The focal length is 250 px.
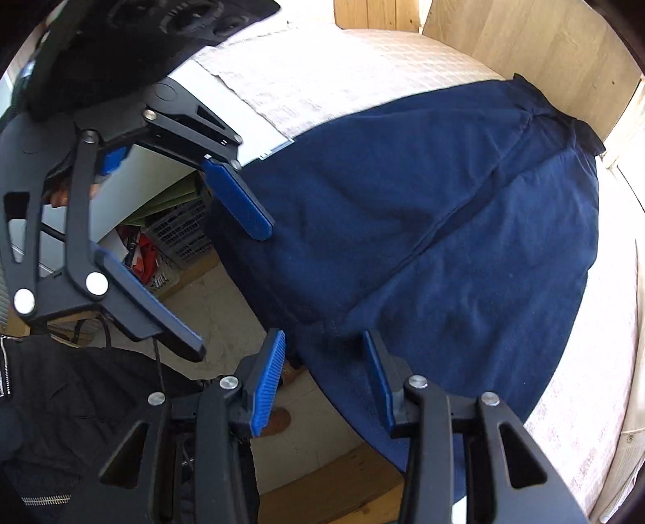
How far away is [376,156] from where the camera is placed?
0.171m

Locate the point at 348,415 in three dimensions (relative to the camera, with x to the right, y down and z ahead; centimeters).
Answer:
(1.4, 8.0, 11.4)

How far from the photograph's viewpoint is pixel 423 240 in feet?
0.487

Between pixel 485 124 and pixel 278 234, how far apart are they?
248mm

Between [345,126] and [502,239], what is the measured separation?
0.493 ft

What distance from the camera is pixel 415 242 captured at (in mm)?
147

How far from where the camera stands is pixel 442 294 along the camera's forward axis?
137mm

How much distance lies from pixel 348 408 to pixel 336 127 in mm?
196

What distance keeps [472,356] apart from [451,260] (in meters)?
0.062

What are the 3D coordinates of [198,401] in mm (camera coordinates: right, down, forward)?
(-39, 44, 63)

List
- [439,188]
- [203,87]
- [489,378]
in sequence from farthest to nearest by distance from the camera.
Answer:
[203,87]
[439,188]
[489,378]

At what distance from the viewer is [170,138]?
10.3 centimetres

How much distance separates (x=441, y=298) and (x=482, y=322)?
0.110 ft

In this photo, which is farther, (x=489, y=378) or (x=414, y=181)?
(x=414, y=181)

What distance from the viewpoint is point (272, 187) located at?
167mm

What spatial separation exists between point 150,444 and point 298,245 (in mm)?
127

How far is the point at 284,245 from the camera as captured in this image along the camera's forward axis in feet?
0.493

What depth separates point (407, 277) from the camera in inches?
5.46

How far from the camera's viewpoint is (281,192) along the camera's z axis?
6.46 inches

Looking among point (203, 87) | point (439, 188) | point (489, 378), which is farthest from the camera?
point (203, 87)

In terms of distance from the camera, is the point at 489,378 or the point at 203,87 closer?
the point at 489,378

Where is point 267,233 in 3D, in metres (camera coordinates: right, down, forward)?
(-0.033, -0.017, 0.148)

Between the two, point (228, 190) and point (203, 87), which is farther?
point (203, 87)
